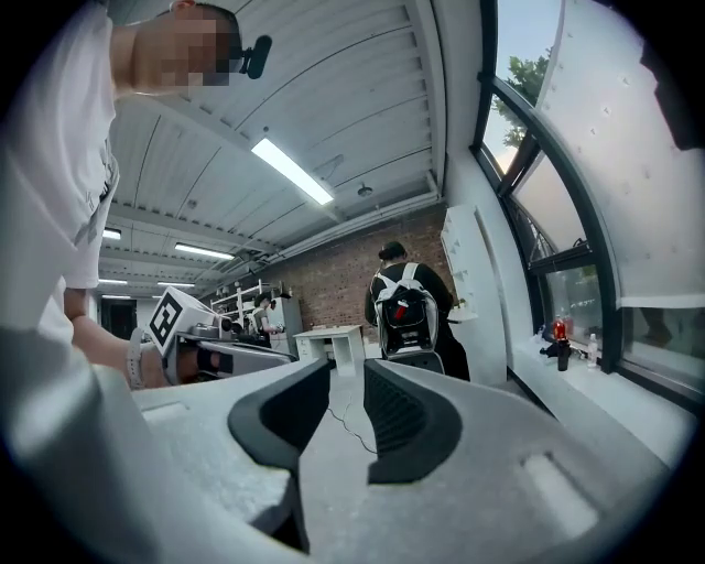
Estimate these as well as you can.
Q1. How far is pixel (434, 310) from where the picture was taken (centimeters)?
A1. 80.1 cm

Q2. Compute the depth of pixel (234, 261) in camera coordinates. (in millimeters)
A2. 3813 mm

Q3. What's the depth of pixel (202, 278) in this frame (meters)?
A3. 4.123 m

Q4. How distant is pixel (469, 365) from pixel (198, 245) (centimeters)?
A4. 497.5 cm

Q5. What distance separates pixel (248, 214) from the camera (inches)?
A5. 98.7 in

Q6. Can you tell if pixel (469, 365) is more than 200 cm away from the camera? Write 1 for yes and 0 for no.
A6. 0

